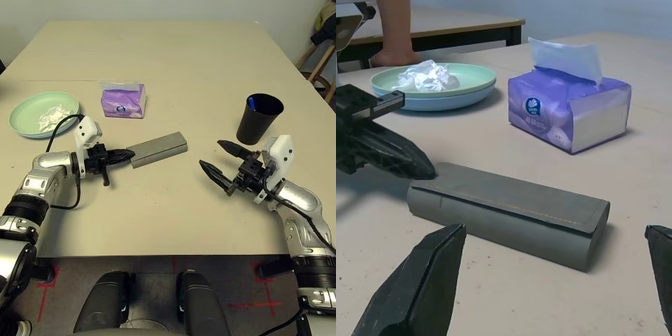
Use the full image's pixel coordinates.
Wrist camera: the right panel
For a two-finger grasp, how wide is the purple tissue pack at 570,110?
14.6 cm
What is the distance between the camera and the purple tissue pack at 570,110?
35.4 cm
